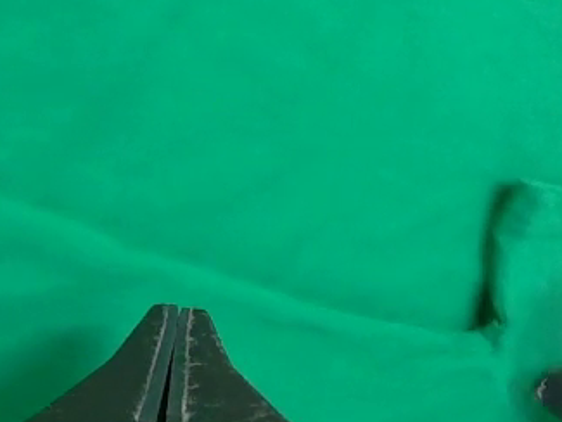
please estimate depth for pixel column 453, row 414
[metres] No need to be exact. 0.29 m.
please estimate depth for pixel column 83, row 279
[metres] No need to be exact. 0.16 m.
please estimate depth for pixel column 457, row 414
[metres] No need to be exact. 0.29 m.
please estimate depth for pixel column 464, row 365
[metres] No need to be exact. 0.29 m.
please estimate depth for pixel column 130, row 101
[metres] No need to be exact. 0.17 m.
